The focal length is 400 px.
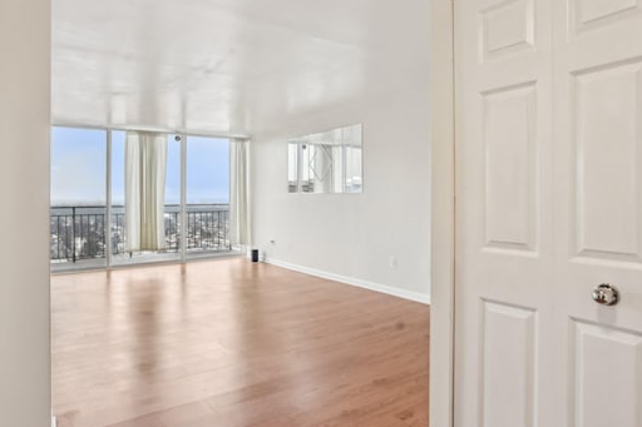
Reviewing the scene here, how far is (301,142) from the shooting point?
6357mm

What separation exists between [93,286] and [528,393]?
5.55 m

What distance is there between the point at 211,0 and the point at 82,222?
19.0 feet

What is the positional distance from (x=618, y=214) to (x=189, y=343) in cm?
304

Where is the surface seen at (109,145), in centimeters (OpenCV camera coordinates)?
(-358, -115, 667)

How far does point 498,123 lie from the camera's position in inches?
59.1

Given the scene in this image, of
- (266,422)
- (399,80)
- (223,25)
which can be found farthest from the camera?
(399,80)

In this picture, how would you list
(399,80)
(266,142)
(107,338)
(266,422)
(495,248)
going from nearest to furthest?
(495,248) → (266,422) → (107,338) → (399,80) → (266,142)

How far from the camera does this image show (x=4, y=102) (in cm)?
108

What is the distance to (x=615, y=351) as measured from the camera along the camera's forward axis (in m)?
1.22

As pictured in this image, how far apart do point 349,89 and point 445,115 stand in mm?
3150

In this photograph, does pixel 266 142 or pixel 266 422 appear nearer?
pixel 266 422

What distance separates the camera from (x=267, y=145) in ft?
24.1

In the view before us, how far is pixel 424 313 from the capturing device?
13.8 feet

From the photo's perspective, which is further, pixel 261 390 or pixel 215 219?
pixel 215 219

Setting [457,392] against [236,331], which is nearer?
[457,392]

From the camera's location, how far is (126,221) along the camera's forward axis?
6732 mm

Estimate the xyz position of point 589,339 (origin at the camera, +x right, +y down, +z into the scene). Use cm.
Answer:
(83, 39, 127)

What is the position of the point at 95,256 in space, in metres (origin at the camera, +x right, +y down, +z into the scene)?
(-3.88, 0.73, 6.80)

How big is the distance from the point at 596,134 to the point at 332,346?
2510mm

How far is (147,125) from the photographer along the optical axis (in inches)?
263

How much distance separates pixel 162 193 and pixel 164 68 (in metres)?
3.81

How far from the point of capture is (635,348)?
1.18 meters
